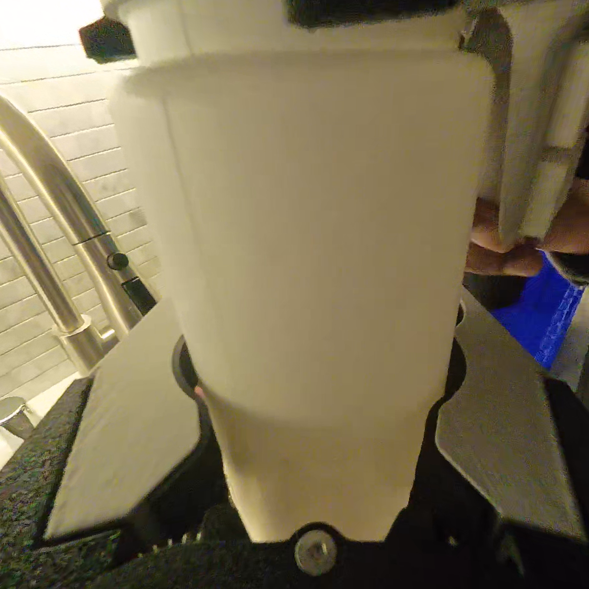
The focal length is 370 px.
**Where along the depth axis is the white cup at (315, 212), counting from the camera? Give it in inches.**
approximately 2.1 in

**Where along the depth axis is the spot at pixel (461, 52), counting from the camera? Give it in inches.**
approximately 2.0 in

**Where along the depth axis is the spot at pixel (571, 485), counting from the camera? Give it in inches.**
approximately 2.3 in

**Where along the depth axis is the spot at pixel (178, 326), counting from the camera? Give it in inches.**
approximately 4.3 in

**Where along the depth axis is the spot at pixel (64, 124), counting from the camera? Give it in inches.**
approximately 19.0 in

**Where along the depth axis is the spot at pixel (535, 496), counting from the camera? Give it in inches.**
approximately 2.3 in

